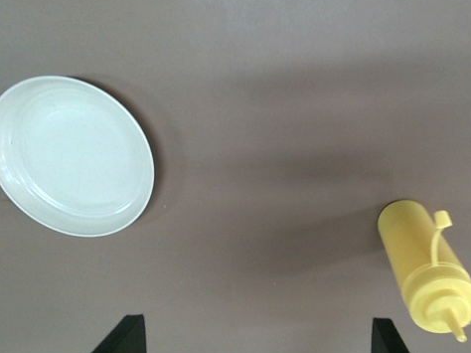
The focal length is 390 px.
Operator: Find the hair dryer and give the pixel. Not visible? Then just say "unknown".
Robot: unknown
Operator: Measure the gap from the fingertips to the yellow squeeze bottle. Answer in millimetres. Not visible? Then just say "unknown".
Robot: roughly 229 mm
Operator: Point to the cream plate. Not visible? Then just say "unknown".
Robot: x=70, y=156
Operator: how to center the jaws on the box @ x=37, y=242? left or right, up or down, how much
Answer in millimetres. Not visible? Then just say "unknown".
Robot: unknown
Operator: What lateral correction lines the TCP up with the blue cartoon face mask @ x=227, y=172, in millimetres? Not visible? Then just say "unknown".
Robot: unknown
